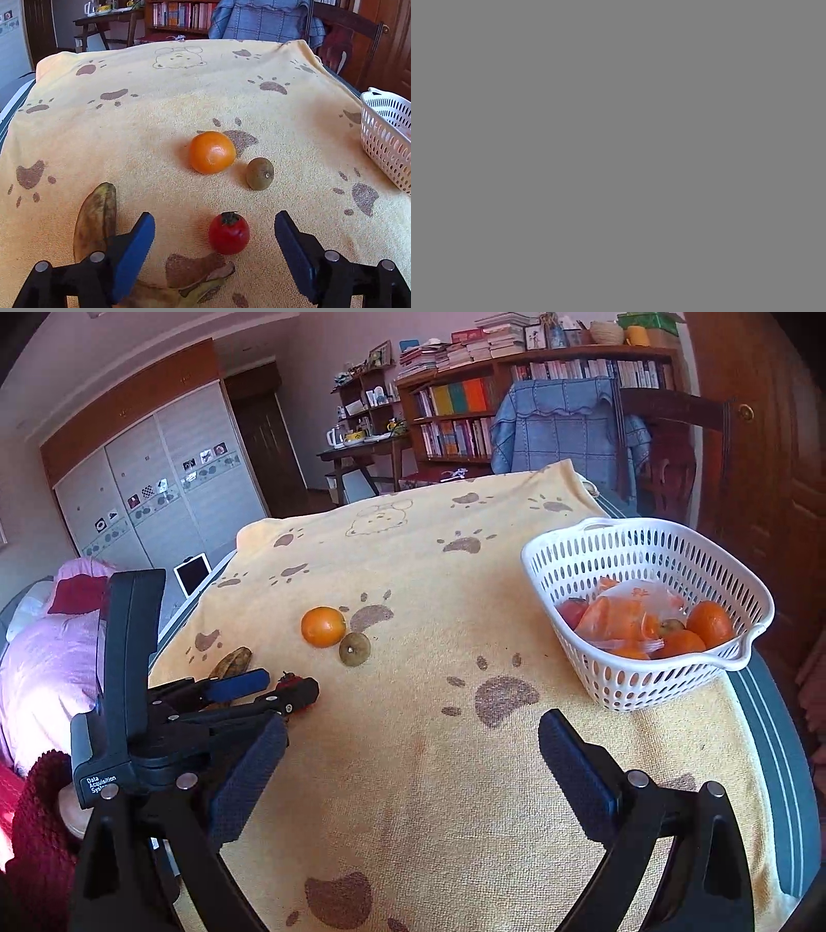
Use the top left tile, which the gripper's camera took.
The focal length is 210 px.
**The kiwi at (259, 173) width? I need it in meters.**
0.025

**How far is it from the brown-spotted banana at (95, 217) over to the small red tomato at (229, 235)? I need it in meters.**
0.092

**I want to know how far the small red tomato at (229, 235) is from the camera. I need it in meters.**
0.128

